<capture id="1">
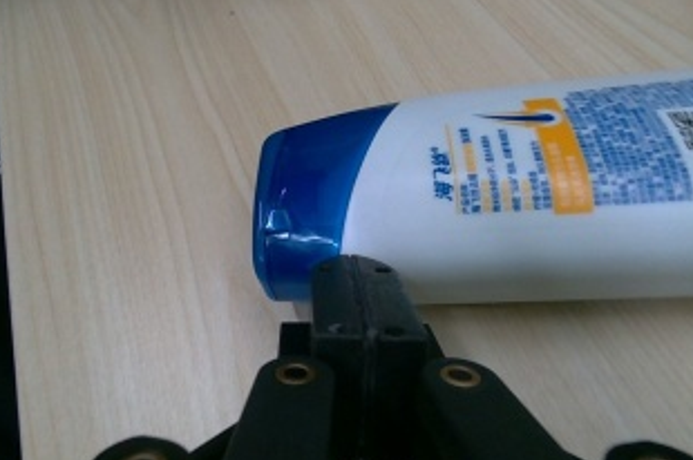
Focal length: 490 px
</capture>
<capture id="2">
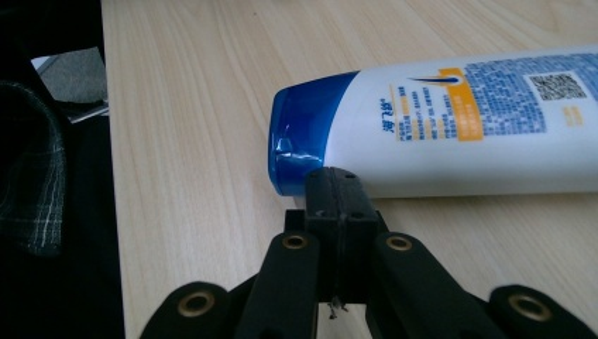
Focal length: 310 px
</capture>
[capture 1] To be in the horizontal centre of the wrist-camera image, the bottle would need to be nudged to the left.
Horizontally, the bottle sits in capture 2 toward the right.
